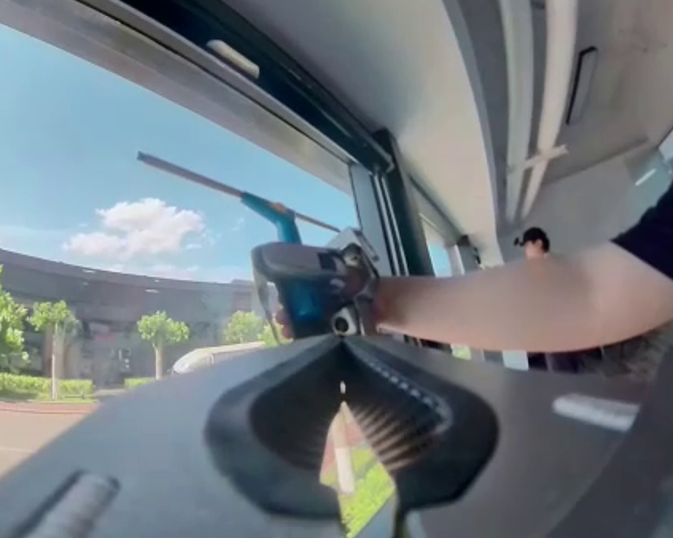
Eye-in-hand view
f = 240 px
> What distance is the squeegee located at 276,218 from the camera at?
28.1 cm
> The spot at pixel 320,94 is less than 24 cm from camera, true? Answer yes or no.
no
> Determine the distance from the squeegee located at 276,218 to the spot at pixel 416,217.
36.5 cm
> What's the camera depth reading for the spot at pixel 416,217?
53.3 cm
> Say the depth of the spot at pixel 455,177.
90.7 cm
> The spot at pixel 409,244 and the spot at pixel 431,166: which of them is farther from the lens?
the spot at pixel 431,166
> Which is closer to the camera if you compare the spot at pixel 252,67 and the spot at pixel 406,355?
the spot at pixel 406,355
